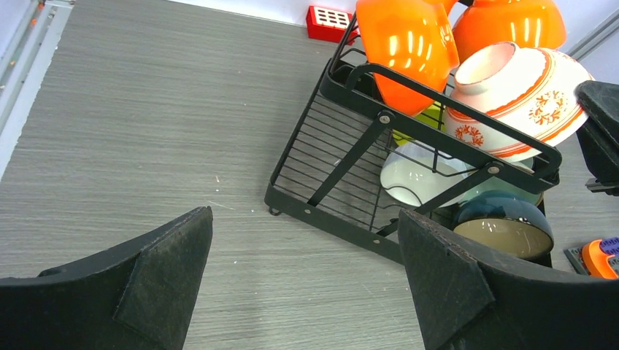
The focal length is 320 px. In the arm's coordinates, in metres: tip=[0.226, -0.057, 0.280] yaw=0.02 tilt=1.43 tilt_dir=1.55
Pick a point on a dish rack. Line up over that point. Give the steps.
Dish rack: pixel (325, 189)
Going straight down, the gripper lands at: (243, 307)
Gap right in the picture: about 0.066 m
Gap up in the picture: about 0.107 m
Picture right, in the arm's axes = (cos(yaw), sin(yaw)) = (cos(0.02), sin(0.02)) = (1.000, 0.020)
Picture up, in the arm's axes = (-sin(yaw), cos(yaw)) = (-0.020, 1.000)
Move = gap right * picture right + gap up * picture up = 0.066 * (1.000, 0.020) + 0.107 * (-0.020, 1.000) = (0.064, 0.108) m
Target = tip + move = (0.226, -0.057) + (0.064, 0.108) = (0.290, 0.051) m
Length of the move = sqrt(0.064^2 + 0.108^2) = 0.126 m
Lined up before the move (within 0.02 m)? 0.126 >= 0.02, so no
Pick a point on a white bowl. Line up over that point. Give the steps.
White bowl: pixel (411, 184)
Going straight down, the gripper lands at: (243, 307)
Gap right in the picture: about 0.232 m
Gap up in the picture: about 0.180 m
Picture right, in the arm's axes = (cos(yaw), sin(yaw)) = (cos(0.02), sin(0.02)) = (1.000, 0.020)
Picture up, in the arm's axes = (-sin(yaw), cos(yaw)) = (-0.020, 1.000)
Move = gap right * picture right + gap up * picture up = 0.232 * (1.000, 0.020) + 0.180 * (-0.020, 1.000) = (0.228, 0.185) m
Target = tip + move = (0.226, -0.057) + (0.228, 0.185) = (0.454, 0.128) m
Length of the move = sqrt(0.228^2 + 0.185^2) = 0.294 m
Lined up before the move (within 0.02 m)? 0.294 >= 0.02, so no
